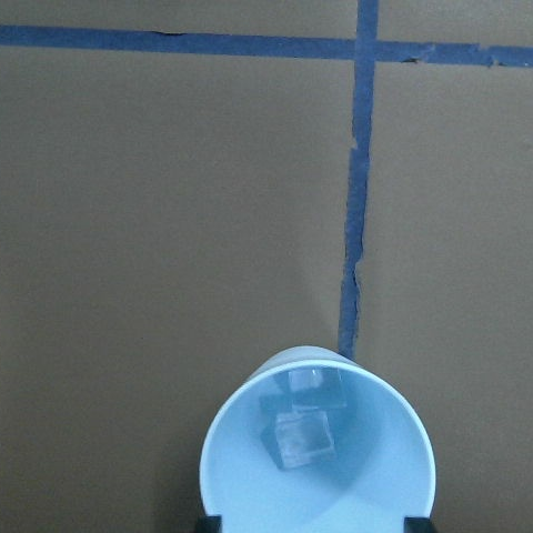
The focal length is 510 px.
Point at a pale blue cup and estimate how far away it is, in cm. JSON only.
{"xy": [362, 476], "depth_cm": 22.1}
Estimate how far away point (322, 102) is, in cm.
24.6
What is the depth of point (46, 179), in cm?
25.0
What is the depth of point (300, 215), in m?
0.248
